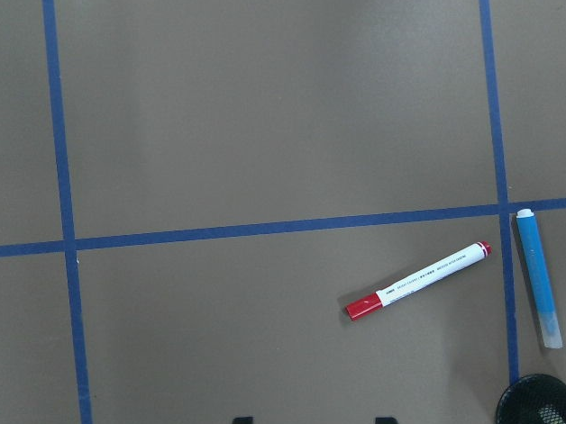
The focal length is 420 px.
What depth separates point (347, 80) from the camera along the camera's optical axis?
15.24 inches

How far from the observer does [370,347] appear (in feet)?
1.280

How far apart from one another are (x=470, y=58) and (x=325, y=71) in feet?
0.453

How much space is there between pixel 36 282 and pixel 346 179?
11.56 inches

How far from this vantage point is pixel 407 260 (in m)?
0.392

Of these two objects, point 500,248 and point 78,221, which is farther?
point 500,248

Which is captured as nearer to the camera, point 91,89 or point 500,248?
point 91,89

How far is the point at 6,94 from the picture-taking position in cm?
36.9

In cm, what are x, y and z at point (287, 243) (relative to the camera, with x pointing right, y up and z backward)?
(0.5, -2.9, -38.5)

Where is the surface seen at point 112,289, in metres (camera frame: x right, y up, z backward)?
(-0.153, -0.070, -0.376)

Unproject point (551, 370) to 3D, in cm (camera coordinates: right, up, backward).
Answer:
(25.9, -15.4, -40.1)

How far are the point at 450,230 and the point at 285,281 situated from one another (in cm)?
16.3

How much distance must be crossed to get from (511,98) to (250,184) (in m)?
0.261

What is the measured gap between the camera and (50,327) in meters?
0.373

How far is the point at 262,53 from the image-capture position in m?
0.382

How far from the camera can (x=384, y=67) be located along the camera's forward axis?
38.9 centimetres

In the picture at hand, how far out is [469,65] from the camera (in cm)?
39.4

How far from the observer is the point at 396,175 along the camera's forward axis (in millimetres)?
390

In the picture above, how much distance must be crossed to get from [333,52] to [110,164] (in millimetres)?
226

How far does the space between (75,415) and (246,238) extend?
22.2cm
